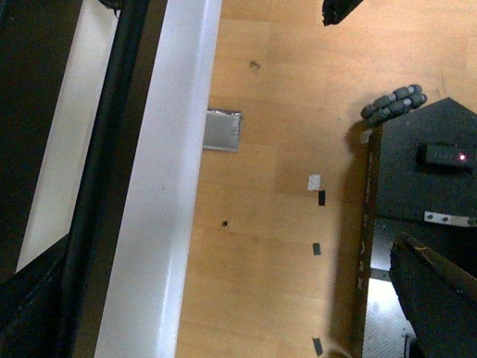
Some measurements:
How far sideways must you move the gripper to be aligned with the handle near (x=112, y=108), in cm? 3 centimeters left
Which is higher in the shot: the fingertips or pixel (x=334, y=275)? the fingertips
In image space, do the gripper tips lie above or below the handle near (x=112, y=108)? below
